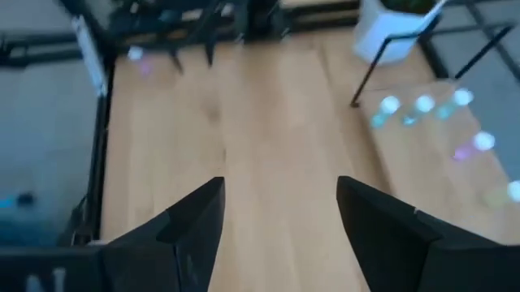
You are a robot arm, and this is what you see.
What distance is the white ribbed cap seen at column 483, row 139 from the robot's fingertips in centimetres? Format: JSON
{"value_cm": 44.7}
